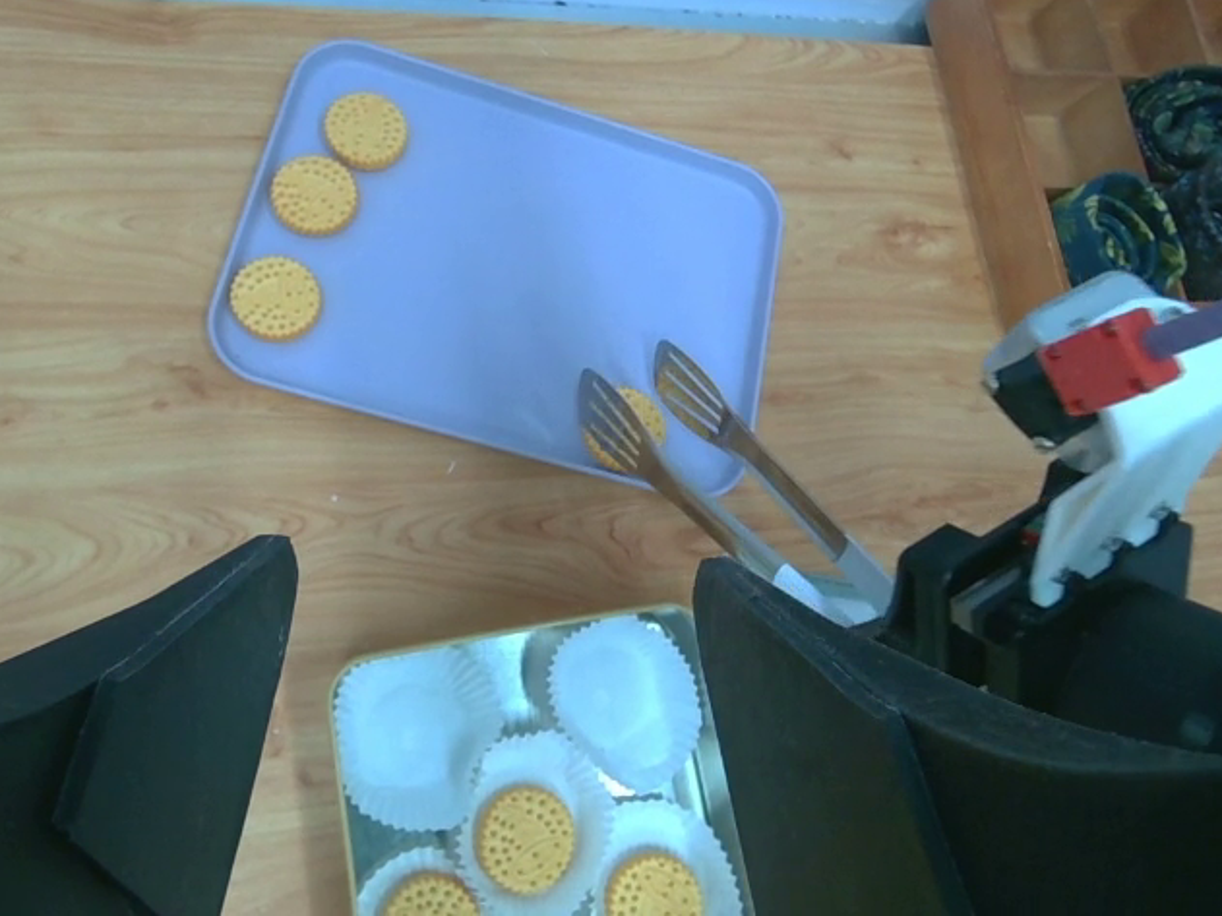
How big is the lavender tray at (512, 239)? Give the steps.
True size ≈ 31.5 cm
Opposite edges: (248, 192), (763, 357)
Size in the image = √((763 − 248)² + (357 − 192)²) = 541 px
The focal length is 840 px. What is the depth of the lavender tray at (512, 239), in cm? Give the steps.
Distance from the camera = focal length × true size ÷ size in the image = 840 × 31.5 ÷ 541 = 48.9 cm
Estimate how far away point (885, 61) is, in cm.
58.5
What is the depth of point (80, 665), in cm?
8.7
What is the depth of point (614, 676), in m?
0.424
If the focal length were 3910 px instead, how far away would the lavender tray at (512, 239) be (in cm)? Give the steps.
Distance from the camera = focal length × true size ÷ size in the image = 3910 × 31.5 ÷ 541 = 227.7 cm
